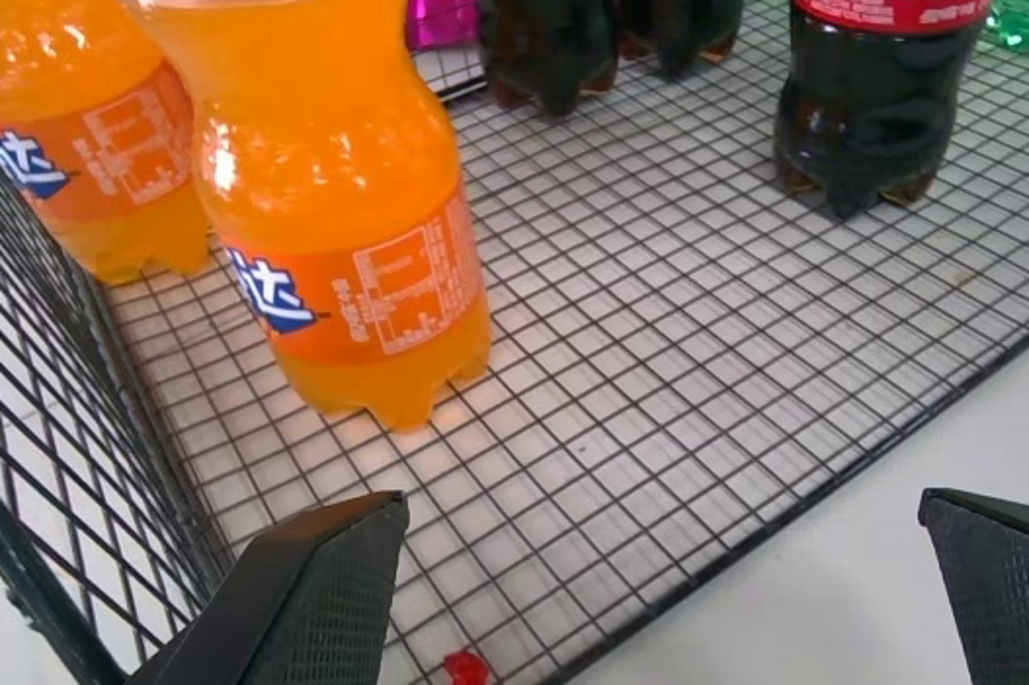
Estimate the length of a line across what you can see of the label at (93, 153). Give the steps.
Real size: about 3.2 cm
Edges: (81, 111), (111, 214)
Size in the image = sqrt((111 - 81)^2 + (214 - 111)^2) = 107 px
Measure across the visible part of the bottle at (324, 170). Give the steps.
Real size: about 5.9 cm
Edges: (212, 217), (448, 119)
Size in the image = sqrt((448 - 212)^2 + (217 - 119)^2) = 256 px
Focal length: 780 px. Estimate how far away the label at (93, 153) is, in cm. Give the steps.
Depth = focal length * real size / size in the image = 780 * 3.2 / 107 = 23.3 cm
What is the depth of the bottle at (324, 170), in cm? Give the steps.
Depth = focal length * real size / size in the image = 780 * 5.9 / 256 = 18.0 cm
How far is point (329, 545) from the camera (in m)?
0.081
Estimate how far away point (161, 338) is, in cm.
25.9
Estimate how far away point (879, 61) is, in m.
0.233
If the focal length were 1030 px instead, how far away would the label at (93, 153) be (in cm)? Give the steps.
Depth = focal length * real size / size in the image = 1030 * 3.2 / 107 = 30.8 cm
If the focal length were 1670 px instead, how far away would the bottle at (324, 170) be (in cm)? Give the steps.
Depth = focal length * real size / size in the image = 1670 * 5.9 / 256 = 38.5 cm
